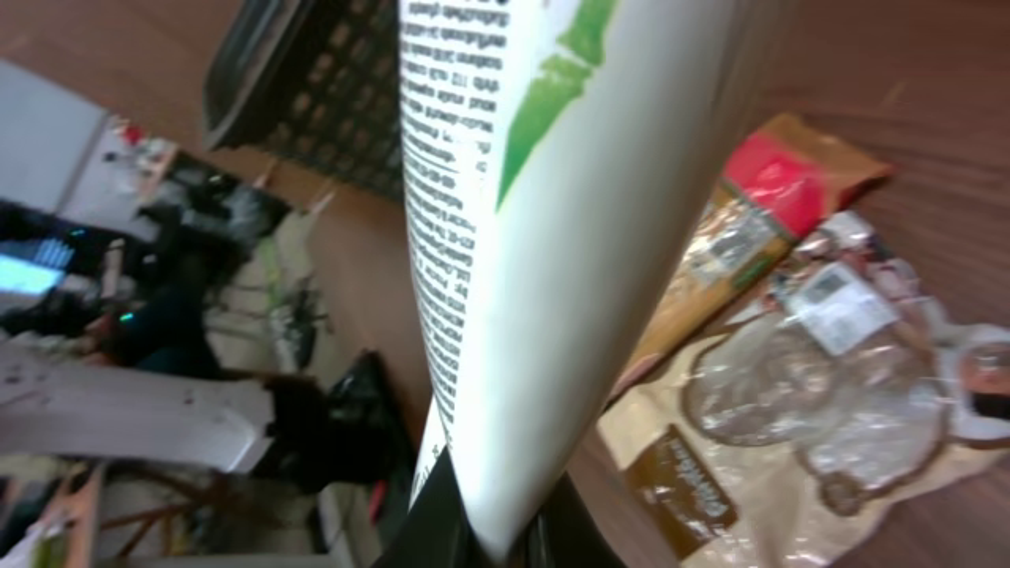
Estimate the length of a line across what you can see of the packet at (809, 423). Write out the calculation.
True span ≈ 21.3 cm
Endpoints: (667, 539), (941, 316)
Span in the image = √((941 - 667)² + (539 - 316)²) = 353 px
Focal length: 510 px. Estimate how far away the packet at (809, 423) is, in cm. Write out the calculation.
Depth = focal length · true span / span in the image = 510 · 21.3 / 353 = 30.8 cm
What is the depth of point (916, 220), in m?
0.317
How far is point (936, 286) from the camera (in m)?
0.299
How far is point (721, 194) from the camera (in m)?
0.373
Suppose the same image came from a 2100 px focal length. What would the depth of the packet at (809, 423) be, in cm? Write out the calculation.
Depth = focal length · true span / span in the image = 2100 · 21.3 / 353 = 126.7 cm
